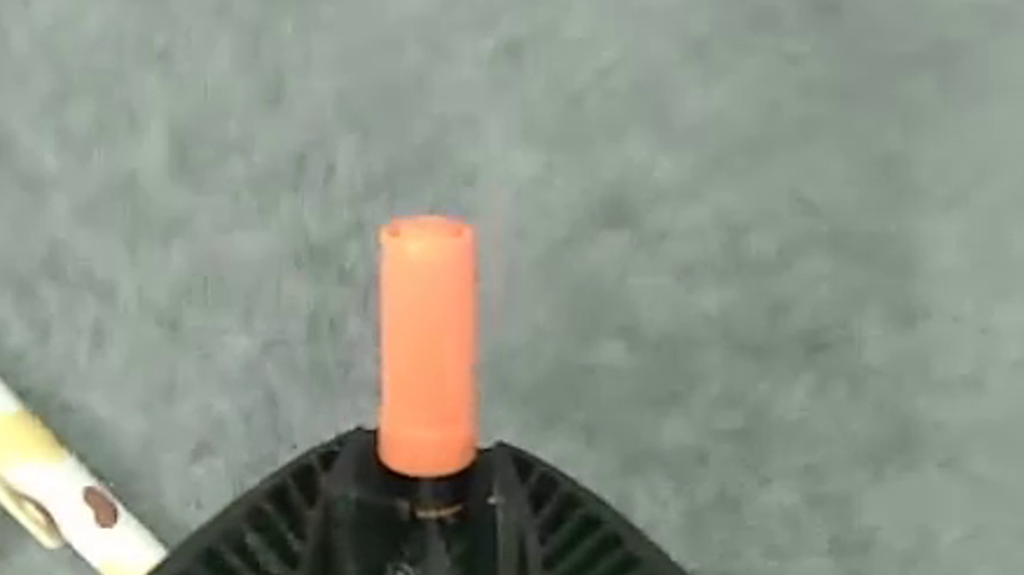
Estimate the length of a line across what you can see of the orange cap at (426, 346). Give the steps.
Physical size ~ 1.1 cm
Endpoints: (380, 347), (476, 346)
Apparent size = sqrt((476 - 380)**2 + (347 - 346)**2) = 96 px
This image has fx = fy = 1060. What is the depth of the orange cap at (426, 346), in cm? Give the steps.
Distance from the camera = focal length * physical size / apparent size = 1060 * 1.1 / 96 = 12.1 cm
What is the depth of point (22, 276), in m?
0.20
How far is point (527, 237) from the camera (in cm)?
22.9
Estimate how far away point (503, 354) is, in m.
0.23
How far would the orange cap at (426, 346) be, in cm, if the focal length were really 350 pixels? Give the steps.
Distance from the camera = focal length * physical size / apparent size = 350 * 1.1 / 96 = 4.0 cm
